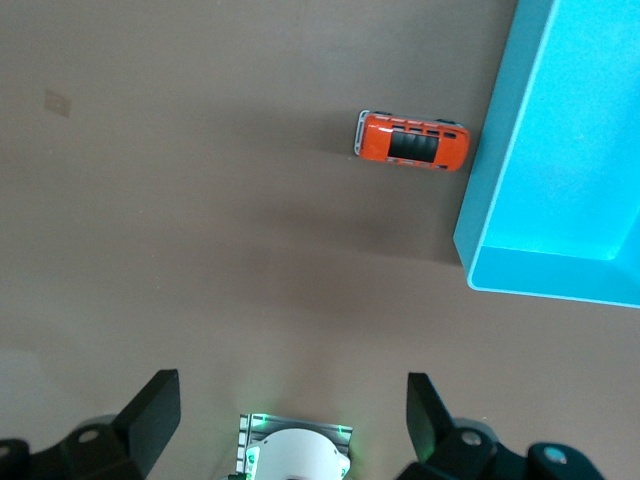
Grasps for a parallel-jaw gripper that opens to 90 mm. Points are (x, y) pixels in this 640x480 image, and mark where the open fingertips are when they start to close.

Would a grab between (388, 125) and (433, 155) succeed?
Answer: No

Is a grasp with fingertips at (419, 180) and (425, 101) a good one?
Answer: Yes

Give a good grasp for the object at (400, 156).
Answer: [[403, 170], [417, 108]]

